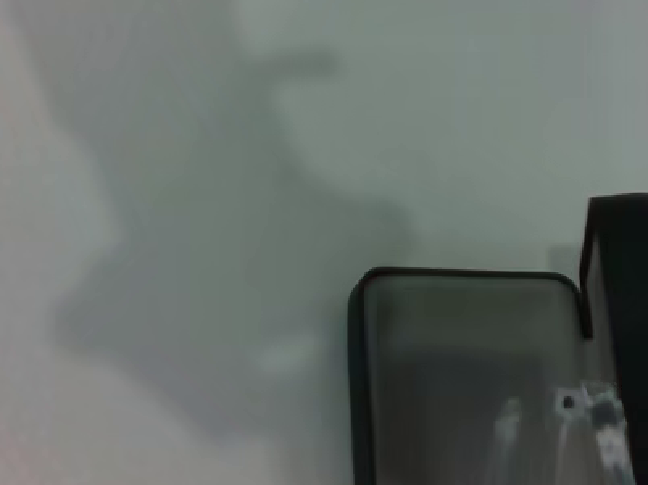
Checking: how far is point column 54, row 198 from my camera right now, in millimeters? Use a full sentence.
From where the picture was taken, point column 54, row 198 is about 256 millimeters away.
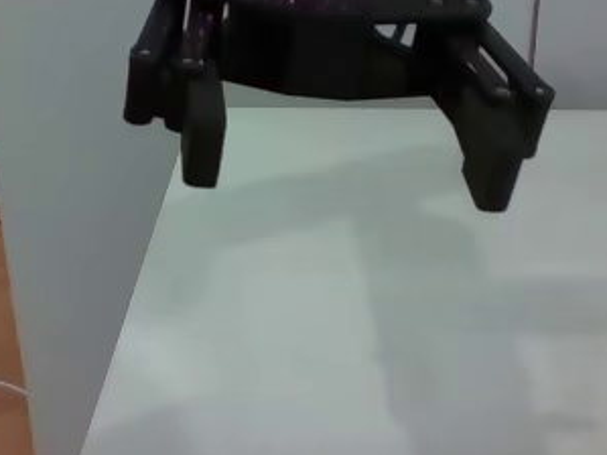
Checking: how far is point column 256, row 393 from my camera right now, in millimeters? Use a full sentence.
From where the picture was taken, point column 256, row 393 is about 547 millimeters away.
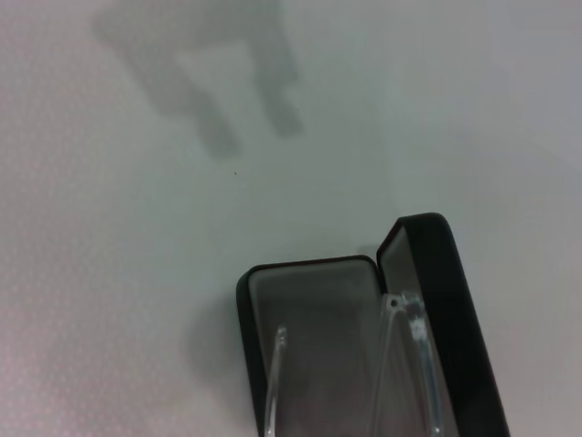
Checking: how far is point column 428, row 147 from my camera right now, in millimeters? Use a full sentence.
From where the picture was taken, point column 428, row 147 is about 305 millimeters away.
